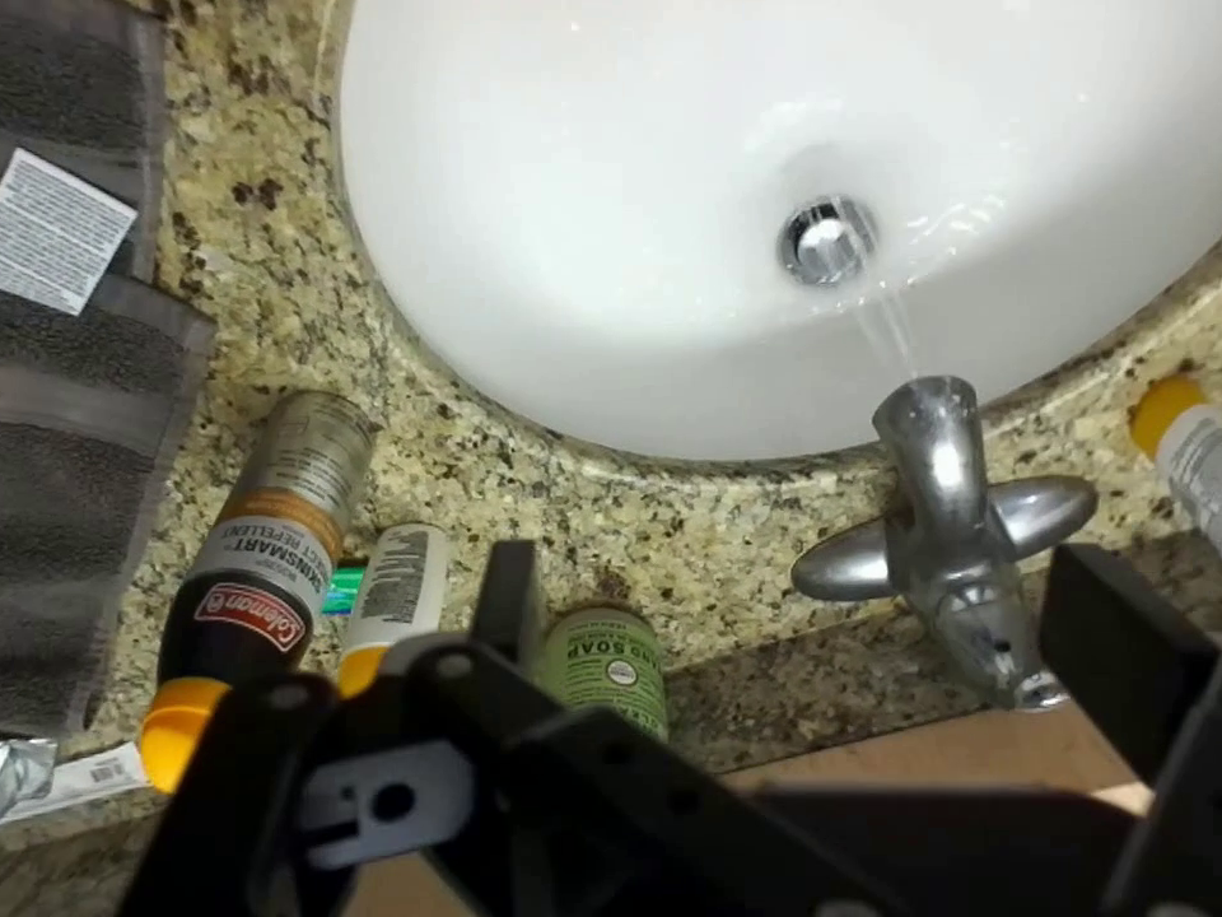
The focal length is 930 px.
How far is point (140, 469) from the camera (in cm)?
45.7
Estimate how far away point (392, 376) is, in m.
0.442
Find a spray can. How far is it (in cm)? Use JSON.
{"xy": [267, 549], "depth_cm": 35.7}
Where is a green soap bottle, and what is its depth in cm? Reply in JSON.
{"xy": [611, 670], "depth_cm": 48.4}
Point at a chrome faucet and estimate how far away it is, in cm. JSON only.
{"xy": [940, 485], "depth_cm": 38.8}
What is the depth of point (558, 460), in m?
0.472
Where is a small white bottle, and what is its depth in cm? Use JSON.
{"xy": [400, 586], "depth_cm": 45.2}
